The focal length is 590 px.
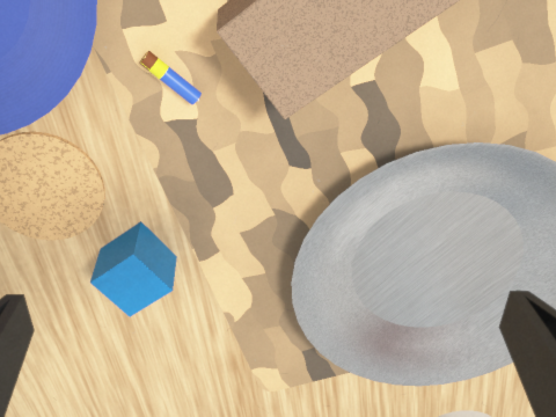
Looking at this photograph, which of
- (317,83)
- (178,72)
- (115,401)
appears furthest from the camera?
(115,401)

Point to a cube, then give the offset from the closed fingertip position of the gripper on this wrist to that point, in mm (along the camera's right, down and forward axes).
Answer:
[134,270], offset (-101, 23, 300)

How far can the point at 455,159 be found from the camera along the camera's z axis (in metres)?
0.422

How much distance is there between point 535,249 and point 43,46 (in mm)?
396

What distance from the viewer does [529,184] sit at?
0.443 m

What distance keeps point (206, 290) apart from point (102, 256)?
0.093m

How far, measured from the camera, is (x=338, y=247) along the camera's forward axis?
468 mm

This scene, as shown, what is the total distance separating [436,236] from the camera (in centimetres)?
47.6

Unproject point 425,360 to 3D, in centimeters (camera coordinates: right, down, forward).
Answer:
(13.1, 13.5, 53.4)

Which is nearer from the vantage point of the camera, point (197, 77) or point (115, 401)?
point (197, 77)

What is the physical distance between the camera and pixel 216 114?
0.411 metres

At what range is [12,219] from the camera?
44.1 centimetres

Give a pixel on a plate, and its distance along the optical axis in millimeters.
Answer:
(443,261), 490 millimeters

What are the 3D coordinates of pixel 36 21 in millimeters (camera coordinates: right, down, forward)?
(-150, -116, 362)

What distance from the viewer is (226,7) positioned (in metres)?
0.359

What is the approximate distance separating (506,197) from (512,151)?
54mm

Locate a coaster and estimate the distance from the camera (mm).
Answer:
[41,185], 427 mm

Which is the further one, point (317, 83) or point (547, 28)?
point (547, 28)

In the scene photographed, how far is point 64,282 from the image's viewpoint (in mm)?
481

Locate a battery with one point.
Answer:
[170, 78]

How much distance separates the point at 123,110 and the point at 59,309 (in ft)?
0.641
